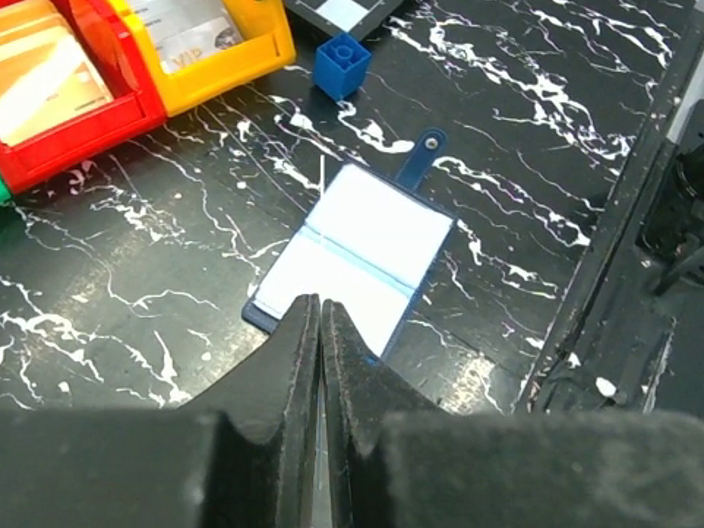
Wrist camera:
Range to pixel (321, 223)?
A. 14.4 cm B. 74.2 cm C. 24.8 cm D. 42.9 cm
D
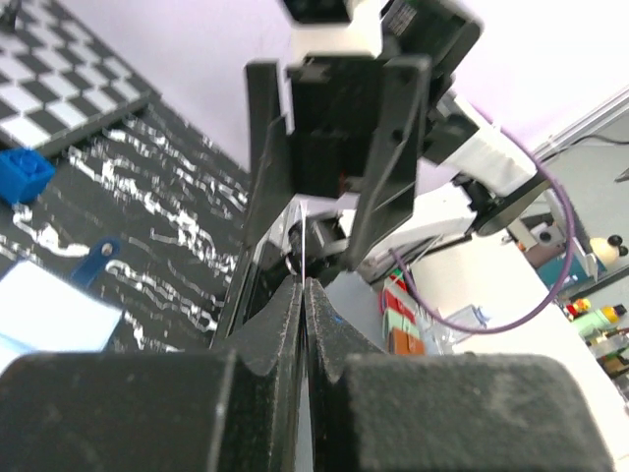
Range to pixel (545, 33)?
A. 61.6 cm B. 29.0 cm
A
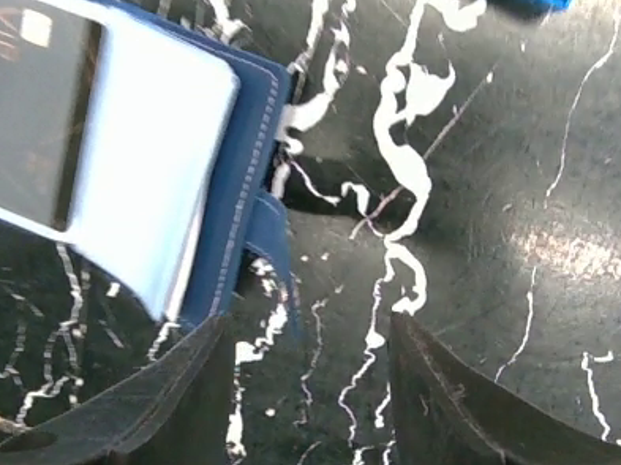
Range to pixel (239, 64)?
A. 20.3 cm B. 4.7 cm C. 7.6 cm D. 12.5 cm
A
